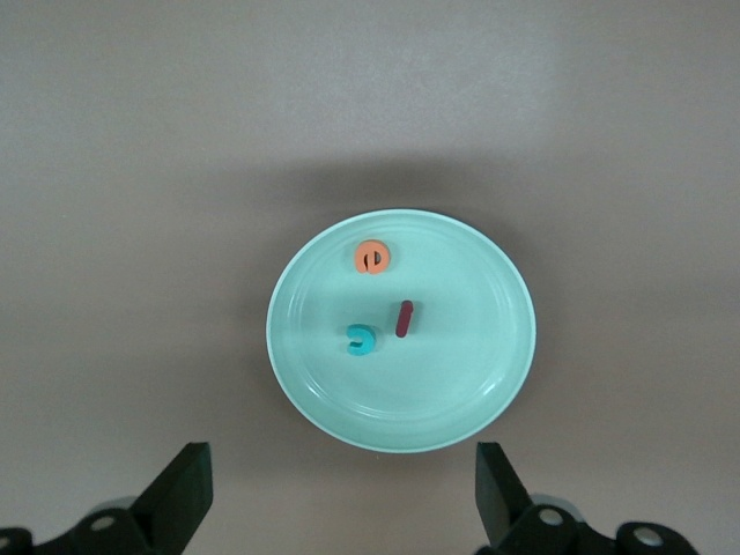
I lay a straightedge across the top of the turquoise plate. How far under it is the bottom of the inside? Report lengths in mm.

22 mm

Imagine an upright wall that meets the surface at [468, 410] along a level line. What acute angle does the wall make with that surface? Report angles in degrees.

54 deg

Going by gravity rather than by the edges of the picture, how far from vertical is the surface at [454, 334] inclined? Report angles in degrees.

88 deg

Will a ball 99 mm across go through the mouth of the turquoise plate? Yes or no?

yes

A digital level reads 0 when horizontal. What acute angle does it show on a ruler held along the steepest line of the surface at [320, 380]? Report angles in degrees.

26 deg

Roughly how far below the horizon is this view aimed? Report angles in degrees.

72 deg

